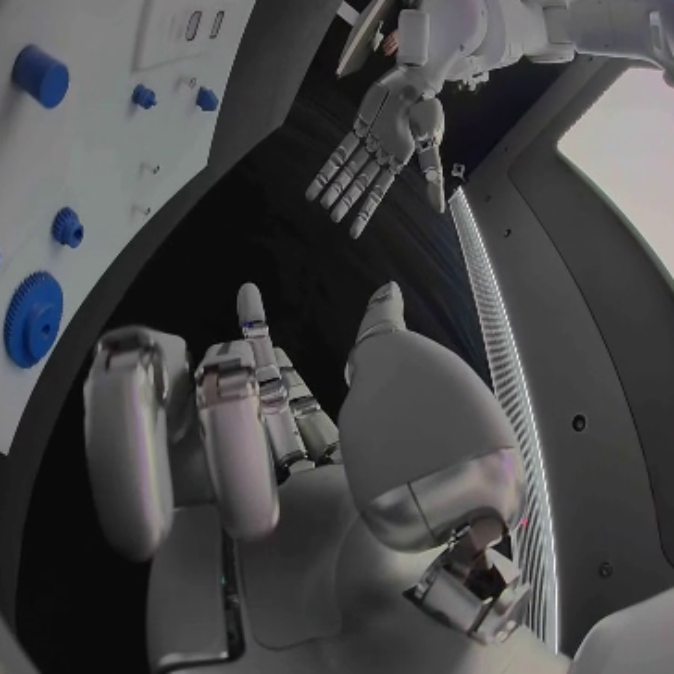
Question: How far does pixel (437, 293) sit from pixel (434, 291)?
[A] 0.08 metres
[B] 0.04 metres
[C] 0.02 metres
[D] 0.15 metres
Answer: [B] 0.04 metres

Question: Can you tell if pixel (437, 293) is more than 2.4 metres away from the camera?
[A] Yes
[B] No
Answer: [B] No

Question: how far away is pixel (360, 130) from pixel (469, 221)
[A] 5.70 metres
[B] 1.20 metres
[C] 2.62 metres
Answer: [C] 2.62 metres

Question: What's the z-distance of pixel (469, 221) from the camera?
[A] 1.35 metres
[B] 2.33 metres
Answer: [B] 2.33 metres

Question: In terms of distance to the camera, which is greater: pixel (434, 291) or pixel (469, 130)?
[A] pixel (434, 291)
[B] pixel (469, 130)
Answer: [B] pixel (469, 130)

